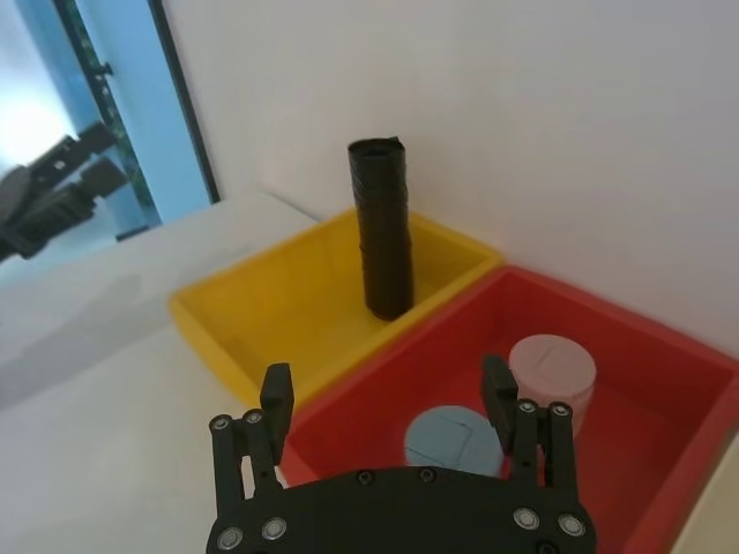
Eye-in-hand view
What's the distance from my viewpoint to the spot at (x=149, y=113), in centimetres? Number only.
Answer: 113.9
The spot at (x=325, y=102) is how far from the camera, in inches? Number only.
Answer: 19.9
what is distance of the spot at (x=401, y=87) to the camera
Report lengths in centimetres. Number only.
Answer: 40.7
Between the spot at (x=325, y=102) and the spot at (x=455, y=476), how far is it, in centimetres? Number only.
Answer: 46.7
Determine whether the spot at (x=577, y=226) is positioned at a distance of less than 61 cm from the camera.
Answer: Yes.
